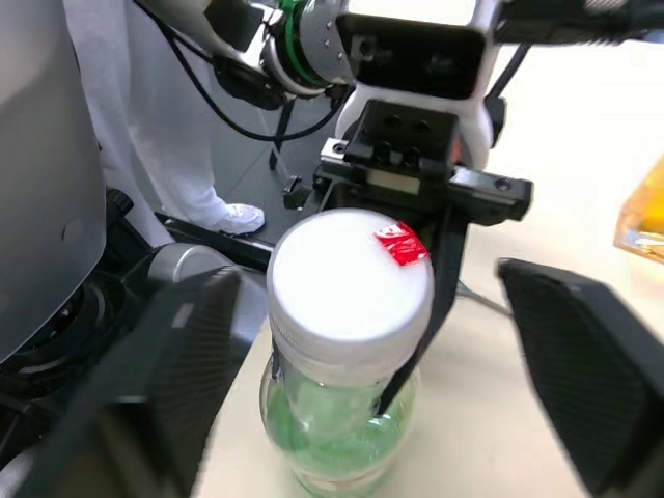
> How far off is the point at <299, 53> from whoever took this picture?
~284 mm
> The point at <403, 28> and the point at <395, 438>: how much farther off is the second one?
~46 mm
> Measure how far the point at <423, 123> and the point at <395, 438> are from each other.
~120 mm
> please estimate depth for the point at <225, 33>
~302 mm
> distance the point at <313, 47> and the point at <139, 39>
~590 mm
